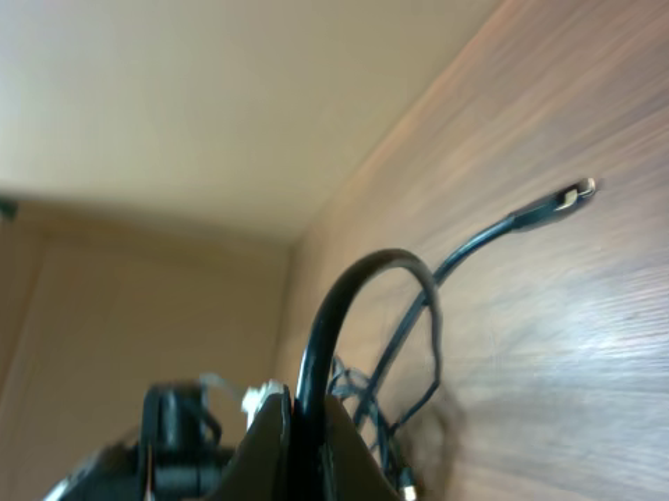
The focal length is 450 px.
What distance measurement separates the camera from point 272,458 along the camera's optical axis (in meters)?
0.06

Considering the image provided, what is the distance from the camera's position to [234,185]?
958mm

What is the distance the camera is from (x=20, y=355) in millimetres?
977

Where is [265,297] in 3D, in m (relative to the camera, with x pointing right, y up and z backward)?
(-0.186, -0.125, -1.203)

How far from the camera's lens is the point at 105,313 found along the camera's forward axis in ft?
3.48

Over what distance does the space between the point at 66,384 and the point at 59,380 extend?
1.8 centimetres

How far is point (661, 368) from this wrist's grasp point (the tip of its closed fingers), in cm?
25.5

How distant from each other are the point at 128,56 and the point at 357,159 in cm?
41.0

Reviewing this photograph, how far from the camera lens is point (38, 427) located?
0.96 meters

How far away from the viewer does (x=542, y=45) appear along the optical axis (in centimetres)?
42.9

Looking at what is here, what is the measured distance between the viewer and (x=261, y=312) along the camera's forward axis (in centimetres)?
118.7

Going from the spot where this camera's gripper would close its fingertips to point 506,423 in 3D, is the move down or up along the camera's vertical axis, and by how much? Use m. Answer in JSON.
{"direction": "down", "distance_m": 0.101}

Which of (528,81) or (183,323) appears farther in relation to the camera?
(183,323)

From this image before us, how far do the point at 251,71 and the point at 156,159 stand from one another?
0.35 metres

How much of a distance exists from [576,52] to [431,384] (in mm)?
329

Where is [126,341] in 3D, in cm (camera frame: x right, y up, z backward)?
(-50.5, -22.1, -106.1)

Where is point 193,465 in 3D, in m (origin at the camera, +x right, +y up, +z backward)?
(-0.151, -0.230, -0.471)

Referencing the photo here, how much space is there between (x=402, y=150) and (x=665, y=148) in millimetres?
415

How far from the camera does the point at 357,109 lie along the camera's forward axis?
2.315 ft

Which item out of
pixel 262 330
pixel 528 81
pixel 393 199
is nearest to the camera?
pixel 528 81

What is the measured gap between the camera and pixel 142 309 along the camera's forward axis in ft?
3.58

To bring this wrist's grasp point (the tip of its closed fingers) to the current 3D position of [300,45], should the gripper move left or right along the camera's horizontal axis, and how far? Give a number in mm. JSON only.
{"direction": "left", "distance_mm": 40}

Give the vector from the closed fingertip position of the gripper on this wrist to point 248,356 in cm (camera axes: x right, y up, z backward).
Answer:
(-21.4, -23.8, -104.9)

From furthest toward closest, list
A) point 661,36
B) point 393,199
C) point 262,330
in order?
point 262,330 → point 393,199 → point 661,36

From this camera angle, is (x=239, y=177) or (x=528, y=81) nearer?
(x=528, y=81)

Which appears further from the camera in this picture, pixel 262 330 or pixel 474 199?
pixel 262 330

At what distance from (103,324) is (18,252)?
26.7 centimetres
